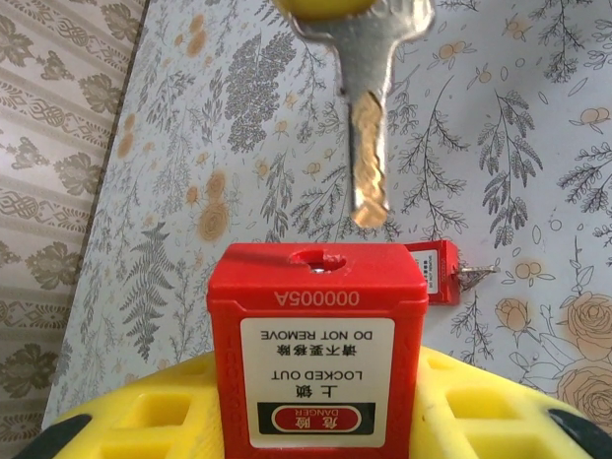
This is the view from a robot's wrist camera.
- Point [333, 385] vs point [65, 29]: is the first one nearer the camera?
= Yep.
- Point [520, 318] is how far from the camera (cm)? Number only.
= 21.6
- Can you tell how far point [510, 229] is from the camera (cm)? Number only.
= 23.2
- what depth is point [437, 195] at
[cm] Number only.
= 26.6
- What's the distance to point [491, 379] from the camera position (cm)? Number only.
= 7.1
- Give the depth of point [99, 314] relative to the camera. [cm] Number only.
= 48.6
